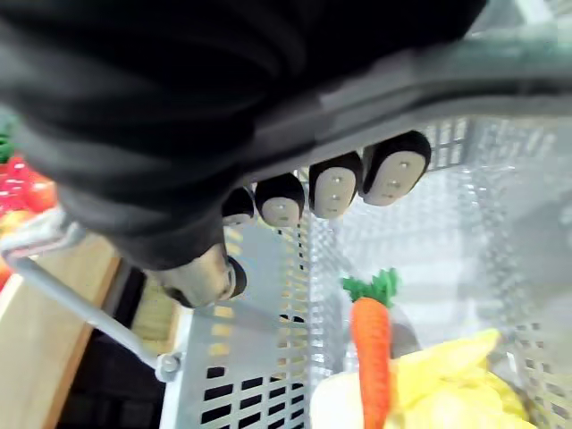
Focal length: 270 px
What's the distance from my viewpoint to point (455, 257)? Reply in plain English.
In camera coordinates, point (455, 257) has a depth of 285 millimetres.
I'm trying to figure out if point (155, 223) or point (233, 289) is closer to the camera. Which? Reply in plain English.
Of point (233, 289) and point (155, 223), the one nearer the lens is point (155, 223).
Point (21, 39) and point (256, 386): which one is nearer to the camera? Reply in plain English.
Between point (256, 386) and point (21, 39), the nearer to the camera turns out to be point (21, 39).
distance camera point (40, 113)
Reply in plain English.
Point (40, 113) sits 43 millimetres from the camera.
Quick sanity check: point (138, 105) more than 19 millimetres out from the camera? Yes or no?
yes
